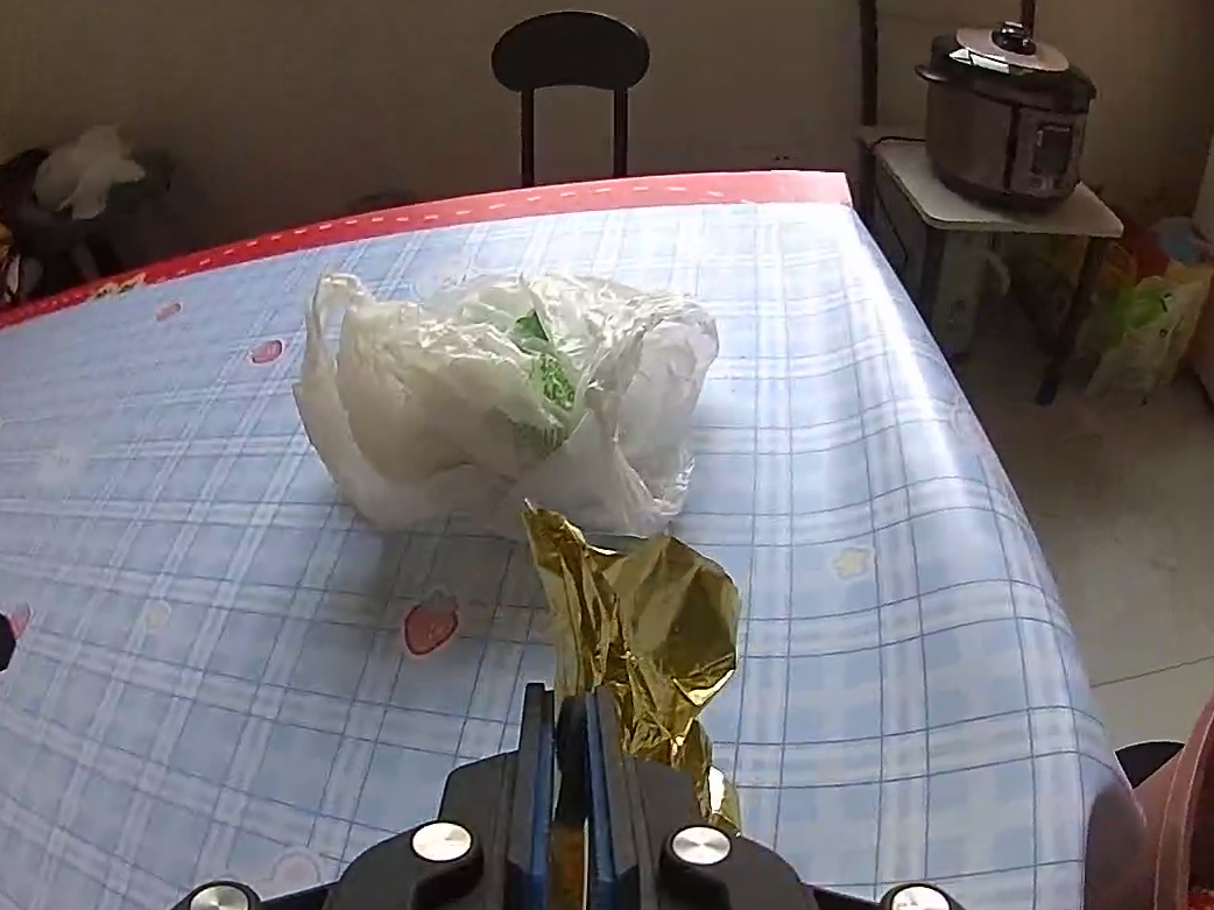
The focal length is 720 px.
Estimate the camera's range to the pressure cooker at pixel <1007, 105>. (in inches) 29.3
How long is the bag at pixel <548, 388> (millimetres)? 176
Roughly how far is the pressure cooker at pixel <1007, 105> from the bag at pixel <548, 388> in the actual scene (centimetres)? 95.8
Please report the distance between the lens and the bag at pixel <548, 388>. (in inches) 11.0
